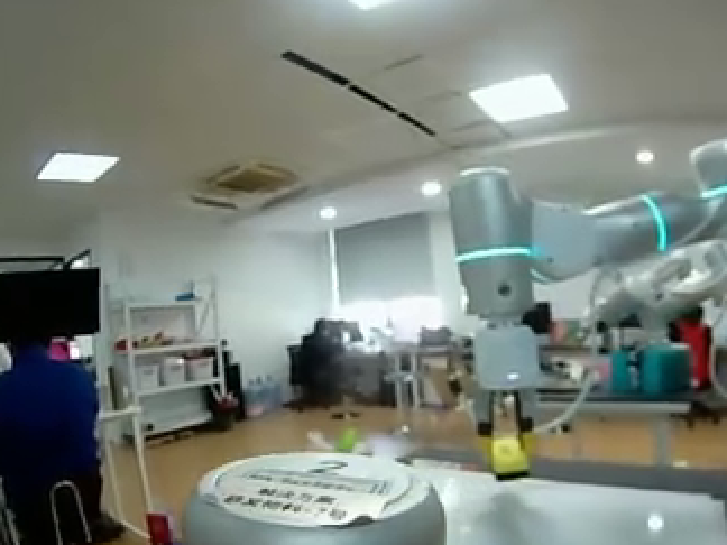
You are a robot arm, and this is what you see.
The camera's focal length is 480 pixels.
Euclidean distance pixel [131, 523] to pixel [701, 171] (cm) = 302
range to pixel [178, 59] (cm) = 240
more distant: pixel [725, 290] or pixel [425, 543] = pixel [725, 290]
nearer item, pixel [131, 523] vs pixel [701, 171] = pixel [701, 171]
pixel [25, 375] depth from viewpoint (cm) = 127
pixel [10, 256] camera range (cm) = 472
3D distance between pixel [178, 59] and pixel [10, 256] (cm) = 412
